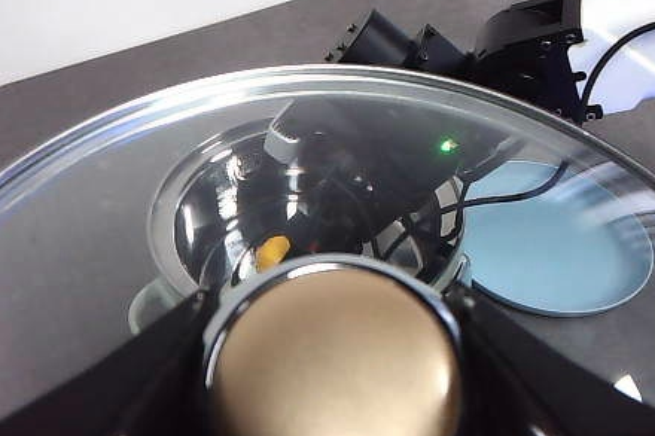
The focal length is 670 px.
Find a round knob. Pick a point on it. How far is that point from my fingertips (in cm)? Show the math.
Where the fingertips would meet: at (332, 304), depth ≈ 13.3 cm
Round knob: at (337, 381), depth ≈ 10.2 cm
Ahead = object depth - fingertip depth = 10.2 - 13.3 = -3.1 cm
Right of the fingertips ≈ 0.1 cm
Down from the fingertips ≈ 0.5 cm
Distance = √(ahead² + right² + down²) = √((-3.1)² + 0.1² + 0.5²) = 3.1 cm
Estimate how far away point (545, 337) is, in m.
0.569
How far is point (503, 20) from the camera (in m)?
0.474
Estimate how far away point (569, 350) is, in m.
0.560
